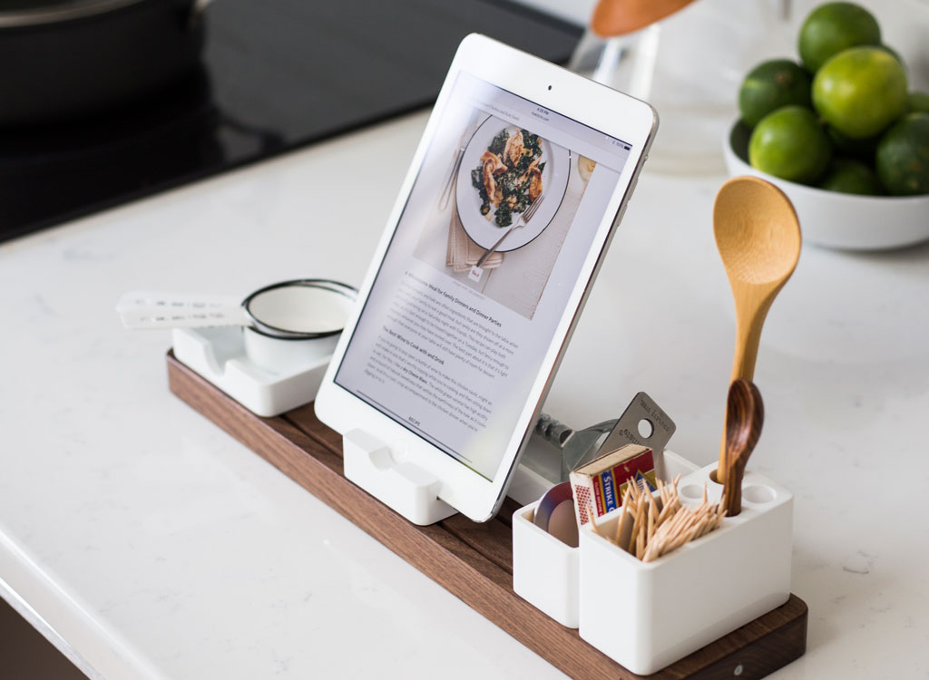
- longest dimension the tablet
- Around 193 mm long.
